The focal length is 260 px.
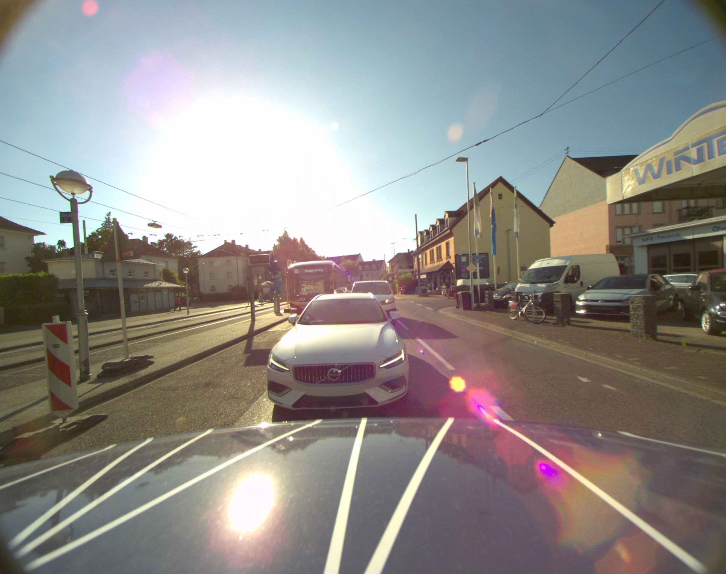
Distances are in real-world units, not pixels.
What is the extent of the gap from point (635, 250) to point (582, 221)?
1920 cm

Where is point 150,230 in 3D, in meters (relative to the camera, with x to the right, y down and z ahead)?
(-9.53, -2.54, 11.58)

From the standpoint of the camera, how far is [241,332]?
10.3m

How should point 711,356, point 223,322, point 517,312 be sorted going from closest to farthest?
1. point 711,356
2. point 517,312
3. point 223,322

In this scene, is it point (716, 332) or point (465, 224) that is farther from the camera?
point (465, 224)

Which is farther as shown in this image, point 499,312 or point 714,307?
point 499,312

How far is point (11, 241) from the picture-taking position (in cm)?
3010

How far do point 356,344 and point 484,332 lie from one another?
6.95m

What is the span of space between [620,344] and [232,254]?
212 feet

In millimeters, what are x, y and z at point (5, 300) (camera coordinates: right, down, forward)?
(-26025, 1001, 18810)

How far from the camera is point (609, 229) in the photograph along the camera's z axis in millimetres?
29051

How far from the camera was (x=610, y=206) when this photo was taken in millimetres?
7485

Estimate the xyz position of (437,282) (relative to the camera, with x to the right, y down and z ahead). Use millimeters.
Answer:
(10252, -579, 35287)

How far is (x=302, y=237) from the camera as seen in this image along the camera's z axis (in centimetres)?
6845

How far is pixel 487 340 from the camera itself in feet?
25.1

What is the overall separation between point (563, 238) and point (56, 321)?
178 feet

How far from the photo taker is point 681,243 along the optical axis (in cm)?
1452

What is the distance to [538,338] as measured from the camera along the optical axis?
23.4ft

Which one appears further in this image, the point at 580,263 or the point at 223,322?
the point at 223,322

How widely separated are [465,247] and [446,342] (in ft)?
78.9

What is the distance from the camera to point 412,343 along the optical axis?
24.2 feet

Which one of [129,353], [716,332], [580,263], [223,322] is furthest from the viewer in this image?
[223,322]

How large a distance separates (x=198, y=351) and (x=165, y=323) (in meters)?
12.3
